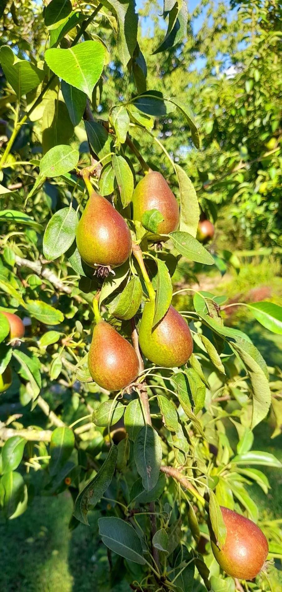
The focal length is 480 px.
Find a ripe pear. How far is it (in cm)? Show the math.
Location: (102, 234)
Opposite edges: (92, 190), (111, 267)
Size in pixels = √((111 - 92)² + (267 - 190)²) = 79 px
Actual size ≈ 8.4 cm
Distance = focal length · actual size / size in pixels = 480 · 8.4 / 79 = 51.0 cm
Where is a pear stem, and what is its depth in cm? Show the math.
Location: (143, 270)
Opposite edges: (134, 242), (154, 300)
Size in pixels = √((154 - 134)² + (300 - 242)²) = 61 px
Actual size ≈ 7.0 cm
Distance = focal length · actual size / size in pixels = 480 · 7.0 / 61 = 55.1 cm
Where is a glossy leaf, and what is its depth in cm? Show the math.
Location: (95, 487)
Opposite edges: (77, 519), (117, 448)
Size in pixels = √((117 - 77)² + (519 - 448)²) = 81 px
Actual size ≈ 9.0 cm
Distance = focal length · actual size / size in pixels = 480 · 9.0 / 81 = 53.3 cm
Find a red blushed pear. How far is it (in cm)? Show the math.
Location: (111, 357)
Opposite edges: (94, 299), (120, 389)
Size in pixels = √((120 - 94)² + (389 - 299)²) = 94 px
Actual size ≈ 10.5 cm
Distance = focal length · actual size / size in pixels = 480 · 10.5 / 94 = 53.6 cm
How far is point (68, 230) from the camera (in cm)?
57.4
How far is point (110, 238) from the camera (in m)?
0.51
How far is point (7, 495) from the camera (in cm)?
76.0
